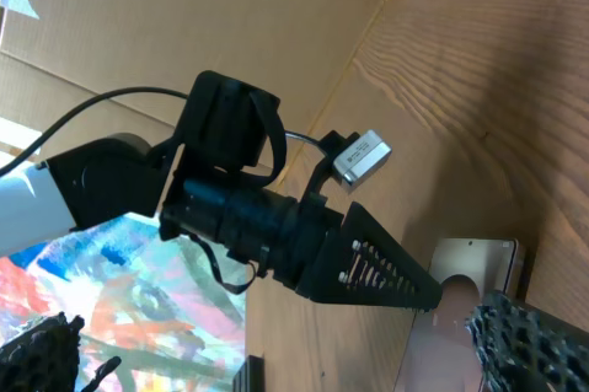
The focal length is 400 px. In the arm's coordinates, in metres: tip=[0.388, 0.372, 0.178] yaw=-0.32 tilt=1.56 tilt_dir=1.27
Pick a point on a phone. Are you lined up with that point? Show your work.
Phone: pixel (476, 264)
Going straight down, the gripper lands: below the image
Error right in the image ≈ -0.008 m
Error up in the image ≈ 0.152 m
Image right, in the arm's axes = (cos(yaw), sin(yaw)) = (cos(-0.32), sin(-0.32)) = (0.949, -0.315)
Image up, in the arm's axes = (-sin(yaw), cos(yaw)) = (0.315, 0.949)
Move = error right * image right + error up * image up = -0.008 * (0.949, -0.315) + 0.152 * (0.315, 0.949) = (0.040, 0.147) m
New position = tip + move = (0.388, 0.372) + (0.040, 0.147) = (0.428, 0.519) m
Distance to move = sqrt(0.040^2 + 0.147^2) = 0.152 m
Lined up (within 0.02 m)? 0.152 >= 0.02, so no
